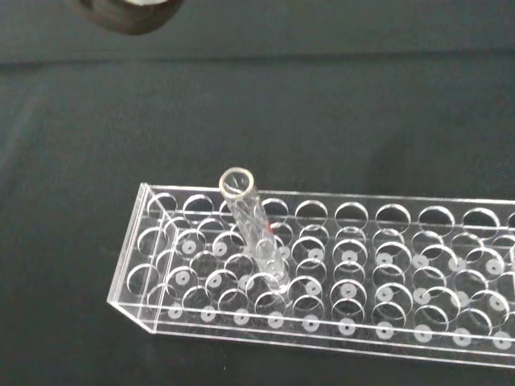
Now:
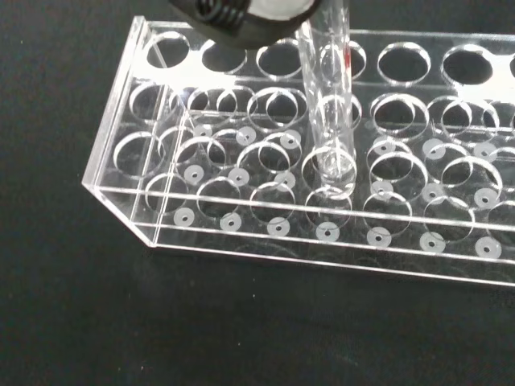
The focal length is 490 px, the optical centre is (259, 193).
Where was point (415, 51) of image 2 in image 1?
[320, 205]
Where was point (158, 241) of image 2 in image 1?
[157, 329]
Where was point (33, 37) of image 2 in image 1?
[65, 173]
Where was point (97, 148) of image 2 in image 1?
[117, 277]
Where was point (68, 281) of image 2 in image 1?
[94, 360]
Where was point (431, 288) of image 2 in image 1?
[346, 359]
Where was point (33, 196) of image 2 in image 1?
[67, 297]
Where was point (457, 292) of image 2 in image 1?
[364, 362]
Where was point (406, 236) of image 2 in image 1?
[330, 322]
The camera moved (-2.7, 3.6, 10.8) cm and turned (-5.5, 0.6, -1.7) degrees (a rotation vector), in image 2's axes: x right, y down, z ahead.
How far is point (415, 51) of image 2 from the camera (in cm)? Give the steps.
Match in image 1: (320, 205)
Lens distortion: small
Without the rotation = (320, 205) rotated by (5.5, -0.6, 1.7) degrees = (315, 160)
Shift in y = 160 - 51 = 109 px
Pixels from centre = 160 - 193 = -33 px
Depth = (focal length * move down - pixels from centre * move ahead) / shift = (490 * 3.6 - (-33) * 10.8) / 109 = (1764 - (-356.4)) / 109 = 2120.4 / 109 = 19.5 cm
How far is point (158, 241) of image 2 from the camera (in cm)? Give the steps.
Match in image 1: (157, 329)
Lens distortion: small
Without the rotation = (157, 329) rotated by (5.5, -0.6, 1.7) degrees = (151, 277)
Shift in y = 277 - 241 = 36 px
Pixels from centre = 277 - 193 = 84 px
Depth = (focal length * move down - pixels from centre * move ahead) / shift = (490 * 3.6 - 84 * 10.8) / 36 = (1764 - 907.2) / 36 = 856.8 / 36 = 23.8 cm
